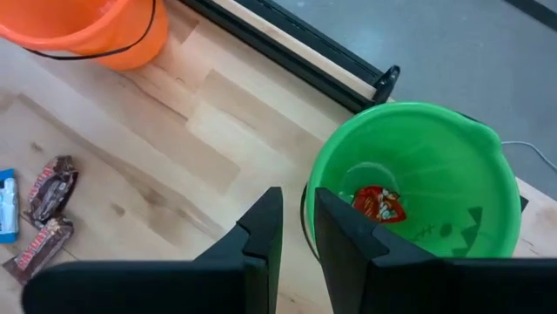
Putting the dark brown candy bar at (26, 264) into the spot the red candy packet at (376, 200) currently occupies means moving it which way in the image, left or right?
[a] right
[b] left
[a]
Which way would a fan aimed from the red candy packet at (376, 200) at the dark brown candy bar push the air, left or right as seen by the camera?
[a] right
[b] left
[b]
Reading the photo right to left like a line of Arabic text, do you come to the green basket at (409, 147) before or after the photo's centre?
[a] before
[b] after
[a]
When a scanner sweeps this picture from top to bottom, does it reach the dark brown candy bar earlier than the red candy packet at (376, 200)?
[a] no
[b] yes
[a]
